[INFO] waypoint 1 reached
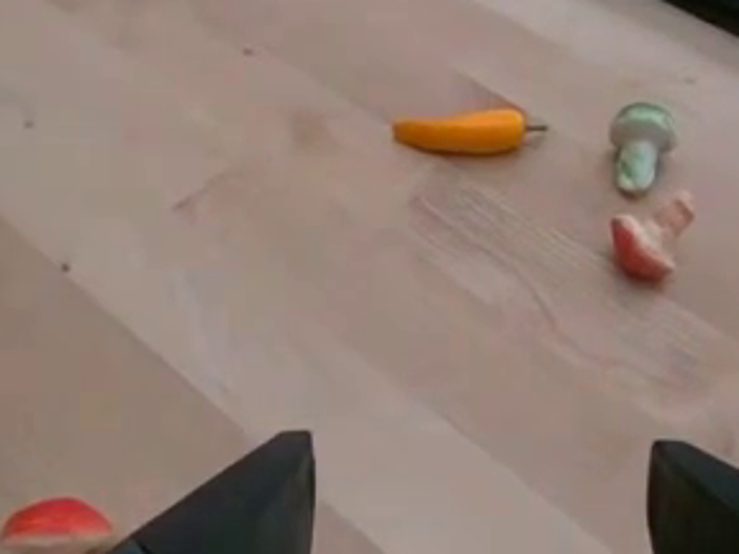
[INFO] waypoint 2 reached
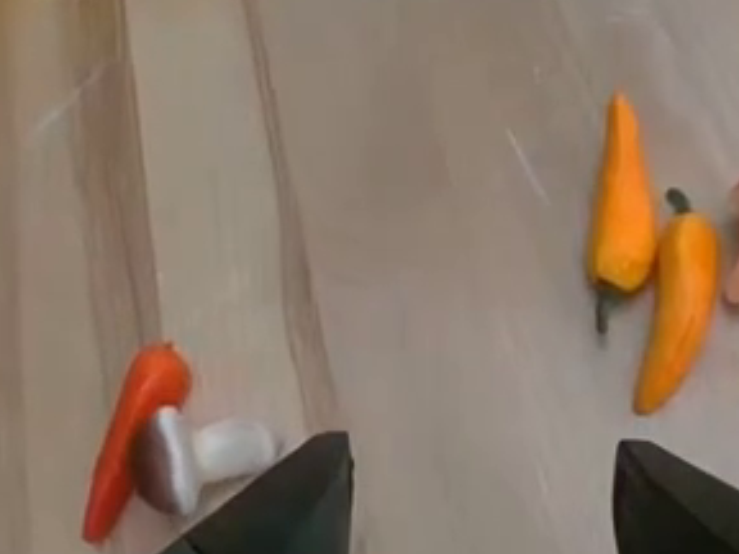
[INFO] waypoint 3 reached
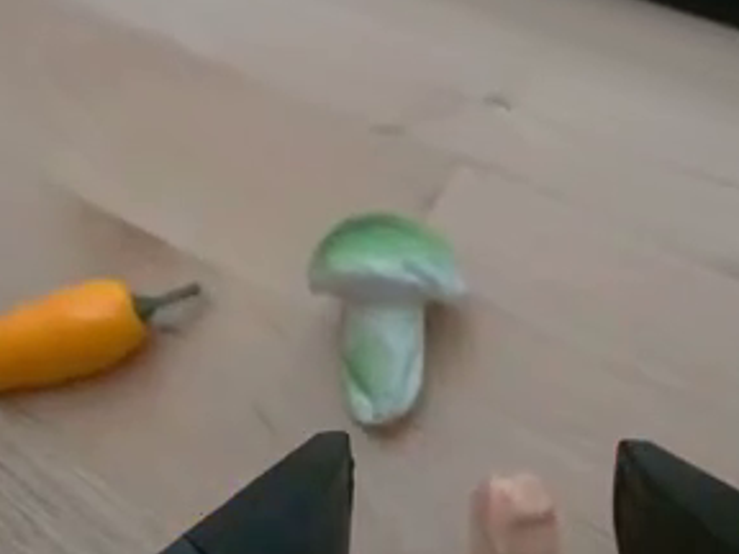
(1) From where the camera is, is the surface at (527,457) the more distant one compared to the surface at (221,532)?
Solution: Yes
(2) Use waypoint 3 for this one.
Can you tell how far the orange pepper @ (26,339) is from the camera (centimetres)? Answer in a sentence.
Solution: The orange pepper @ (26,339) sits about 15.9 centimeters away.
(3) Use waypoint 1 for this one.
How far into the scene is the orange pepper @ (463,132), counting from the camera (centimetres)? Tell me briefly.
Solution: 34.4 centimeters from the camera.
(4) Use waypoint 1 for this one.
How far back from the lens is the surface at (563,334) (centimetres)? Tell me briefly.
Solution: 29.5 centimeters from the camera.
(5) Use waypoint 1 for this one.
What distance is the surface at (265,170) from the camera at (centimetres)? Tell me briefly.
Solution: 34.8 centimeters.
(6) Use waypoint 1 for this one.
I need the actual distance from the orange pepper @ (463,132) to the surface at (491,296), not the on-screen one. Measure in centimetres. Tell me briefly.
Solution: Close to 7.6 centimeters.
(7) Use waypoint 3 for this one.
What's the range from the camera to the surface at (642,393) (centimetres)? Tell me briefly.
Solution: Somewhere near 14.9 centimeters.
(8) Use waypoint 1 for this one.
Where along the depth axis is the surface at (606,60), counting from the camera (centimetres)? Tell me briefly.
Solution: Estimated at 38.8 centimeters.
